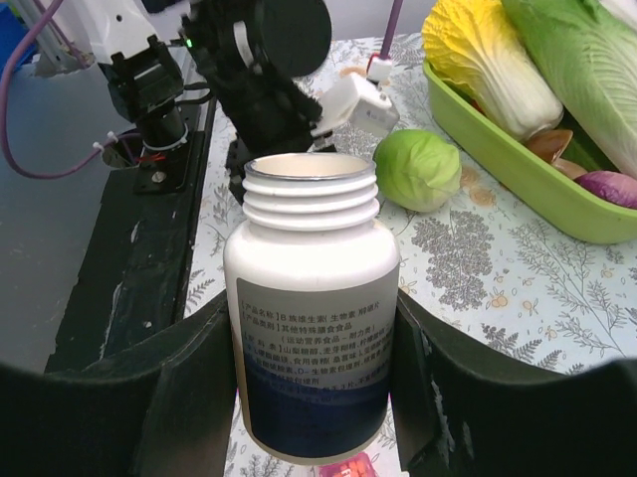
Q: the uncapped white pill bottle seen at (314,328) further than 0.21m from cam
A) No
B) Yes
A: A
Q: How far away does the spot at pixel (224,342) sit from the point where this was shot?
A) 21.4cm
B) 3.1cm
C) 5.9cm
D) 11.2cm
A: D
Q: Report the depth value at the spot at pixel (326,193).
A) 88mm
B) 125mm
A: A
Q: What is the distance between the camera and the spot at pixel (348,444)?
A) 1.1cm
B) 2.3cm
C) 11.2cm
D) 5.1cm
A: C
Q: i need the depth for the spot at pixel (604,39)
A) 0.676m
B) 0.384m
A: B
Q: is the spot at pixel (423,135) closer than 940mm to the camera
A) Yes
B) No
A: A
